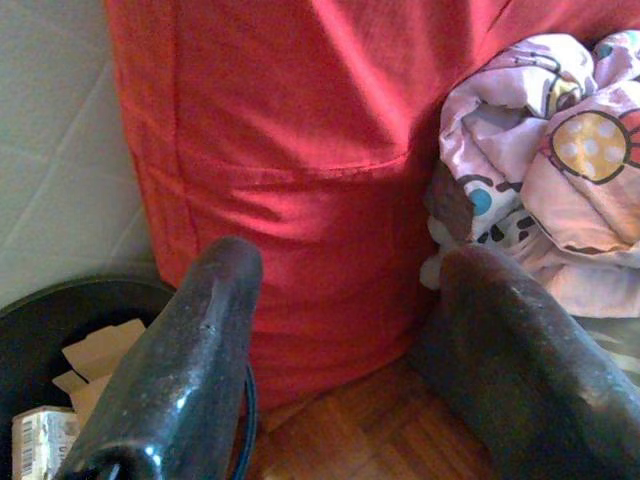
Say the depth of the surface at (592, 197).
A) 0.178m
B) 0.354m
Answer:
B)
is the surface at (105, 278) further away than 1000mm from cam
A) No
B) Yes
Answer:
A)
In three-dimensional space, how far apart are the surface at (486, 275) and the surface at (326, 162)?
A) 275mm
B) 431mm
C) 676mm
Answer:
A)
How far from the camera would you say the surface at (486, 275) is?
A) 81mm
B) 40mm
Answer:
A)
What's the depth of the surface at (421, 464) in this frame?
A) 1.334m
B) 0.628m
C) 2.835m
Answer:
B)
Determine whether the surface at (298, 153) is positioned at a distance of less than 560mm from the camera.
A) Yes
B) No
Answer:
A)
